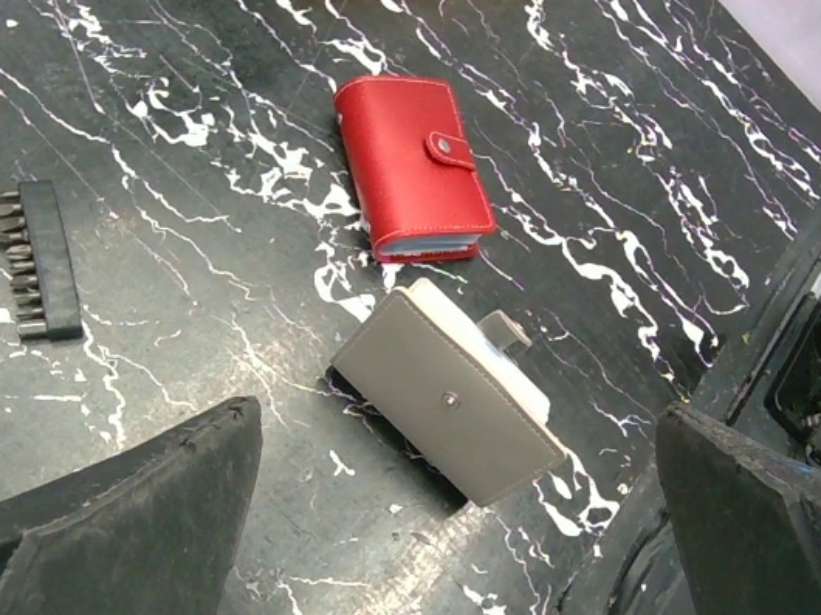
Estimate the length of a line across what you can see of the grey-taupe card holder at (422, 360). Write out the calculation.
Real size ≈ 10.4 cm
Edges: (381, 302), (548, 468)
Size in pixels = sqrt((548 - 381)^2 + (468 - 302)^2) = 235 px
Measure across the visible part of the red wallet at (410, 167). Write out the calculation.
Real size ≈ 7.1 cm
Edges: (354, 184), (470, 150)
Size in pixels = sqrt((470 - 354)^2 + (184 - 150)^2) = 121 px
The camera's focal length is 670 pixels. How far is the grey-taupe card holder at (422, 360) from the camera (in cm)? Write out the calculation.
Depth = focal length * real size / size in pixels = 670 * 10.4 / 235 = 29.7 cm
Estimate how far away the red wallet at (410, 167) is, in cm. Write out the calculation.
Depth = focal length * real size / size in pixels = 670 * 7.1 / 121 = 39.3 cm
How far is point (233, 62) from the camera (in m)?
0.39
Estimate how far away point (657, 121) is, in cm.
54.1
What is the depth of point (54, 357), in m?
0.29
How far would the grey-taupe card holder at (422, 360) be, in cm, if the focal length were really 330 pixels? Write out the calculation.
Depth = focal length * real size / size in pixels = 330 * 10.4 / 235 = 14.6 cm
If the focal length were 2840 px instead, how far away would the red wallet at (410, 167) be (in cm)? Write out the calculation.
Depth = focal length * real size / size in pixels = 2840 * 7.1 / 121 = 166.6 cm
